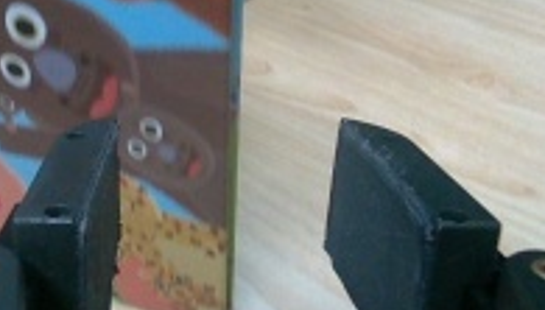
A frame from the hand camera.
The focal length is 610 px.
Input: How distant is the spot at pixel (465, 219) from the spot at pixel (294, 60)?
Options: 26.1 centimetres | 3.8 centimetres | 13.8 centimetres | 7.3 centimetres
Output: 26.1 centimetres
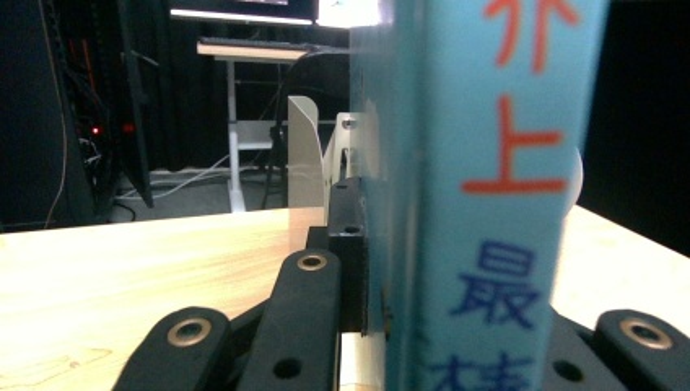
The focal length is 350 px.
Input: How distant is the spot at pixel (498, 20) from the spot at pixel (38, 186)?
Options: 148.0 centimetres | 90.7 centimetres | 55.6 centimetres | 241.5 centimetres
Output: 148.0 centimetres
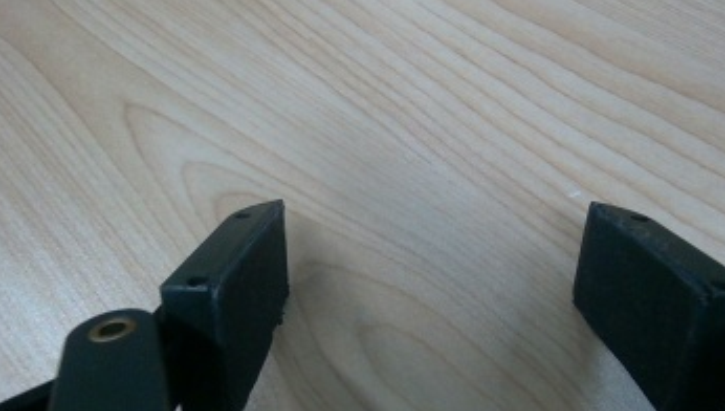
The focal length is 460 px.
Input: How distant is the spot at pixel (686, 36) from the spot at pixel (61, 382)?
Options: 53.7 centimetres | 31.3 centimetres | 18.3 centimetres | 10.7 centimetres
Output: 18.3 centimetres
